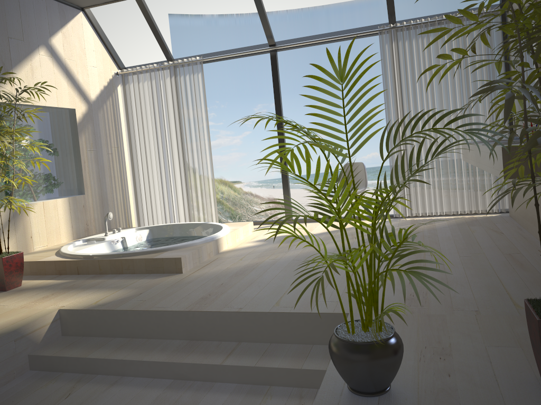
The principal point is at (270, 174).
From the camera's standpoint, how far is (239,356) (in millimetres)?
2411

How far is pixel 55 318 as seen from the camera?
2924 mm

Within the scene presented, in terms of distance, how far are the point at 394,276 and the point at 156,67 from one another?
4113mm

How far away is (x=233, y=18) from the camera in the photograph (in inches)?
605

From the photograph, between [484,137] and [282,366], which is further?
[484,137]

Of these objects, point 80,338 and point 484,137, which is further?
point 484,137

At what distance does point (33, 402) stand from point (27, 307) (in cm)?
89

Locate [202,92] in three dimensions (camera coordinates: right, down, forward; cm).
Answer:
(-83, -100, 571)

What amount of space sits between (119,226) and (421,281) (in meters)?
4.98

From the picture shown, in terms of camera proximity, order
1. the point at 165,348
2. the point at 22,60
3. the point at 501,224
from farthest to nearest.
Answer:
the point at 22,60 > the point at 501,224 > the point at 165,348

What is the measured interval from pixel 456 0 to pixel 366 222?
11543 mm

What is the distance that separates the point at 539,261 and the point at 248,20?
547 inches

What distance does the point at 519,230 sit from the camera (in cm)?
400

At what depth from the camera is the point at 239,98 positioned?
15481 millimetres

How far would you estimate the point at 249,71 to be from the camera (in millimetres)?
15517

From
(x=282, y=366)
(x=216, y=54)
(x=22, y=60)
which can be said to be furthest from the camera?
(x=216, y=54)

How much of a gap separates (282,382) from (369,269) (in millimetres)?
968

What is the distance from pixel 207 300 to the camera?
2850mm

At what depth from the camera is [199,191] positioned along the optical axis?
582 centimetres

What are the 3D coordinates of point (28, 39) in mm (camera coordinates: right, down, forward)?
(-2413, -1349, 4659)

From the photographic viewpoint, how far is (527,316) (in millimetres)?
1602

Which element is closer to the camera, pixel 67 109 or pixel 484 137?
pixel 484 137

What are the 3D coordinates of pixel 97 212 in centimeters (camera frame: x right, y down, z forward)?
(-202, 44, 545)
